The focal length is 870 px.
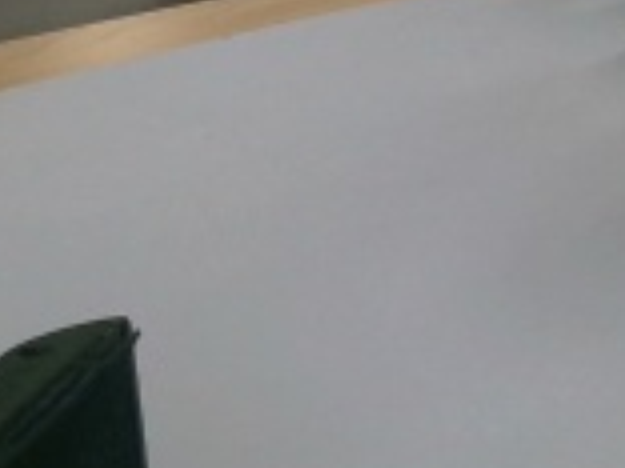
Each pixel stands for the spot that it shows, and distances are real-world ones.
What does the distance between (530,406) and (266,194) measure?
13.8 cm

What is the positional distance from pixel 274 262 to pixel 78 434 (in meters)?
0.218

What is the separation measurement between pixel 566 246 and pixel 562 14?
0.230 m

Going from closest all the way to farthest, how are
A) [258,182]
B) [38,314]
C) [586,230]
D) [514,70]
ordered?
[38,314]
[586,230]
[258,182]
[514,70]

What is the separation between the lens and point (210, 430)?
23.9 centimetres

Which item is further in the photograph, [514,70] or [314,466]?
[514,70]

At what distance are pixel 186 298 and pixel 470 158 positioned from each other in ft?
0.451

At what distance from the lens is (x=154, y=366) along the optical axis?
0.853 feet

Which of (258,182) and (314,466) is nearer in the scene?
(314,466)

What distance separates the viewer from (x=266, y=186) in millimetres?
339

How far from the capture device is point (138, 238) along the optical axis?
12.29 inches

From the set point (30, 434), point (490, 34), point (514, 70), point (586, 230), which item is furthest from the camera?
point (490, 34)

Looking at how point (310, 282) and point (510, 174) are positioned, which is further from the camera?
point (510, 174)

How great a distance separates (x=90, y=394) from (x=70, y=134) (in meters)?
0.302

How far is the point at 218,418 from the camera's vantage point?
0.242m

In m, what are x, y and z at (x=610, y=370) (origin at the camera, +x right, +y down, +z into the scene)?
(0.091, 0.041, 0.254)

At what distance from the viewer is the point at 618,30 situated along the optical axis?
0.473 metres

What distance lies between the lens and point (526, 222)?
0.319 metres

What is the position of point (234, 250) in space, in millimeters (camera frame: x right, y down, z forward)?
(-25, 6, 306)

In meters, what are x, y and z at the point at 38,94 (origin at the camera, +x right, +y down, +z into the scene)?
(-0.115, -0.059, 0.399)

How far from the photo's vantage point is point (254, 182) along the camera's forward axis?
34.3cm

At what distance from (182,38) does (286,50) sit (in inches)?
3.24

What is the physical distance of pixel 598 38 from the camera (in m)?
0.462
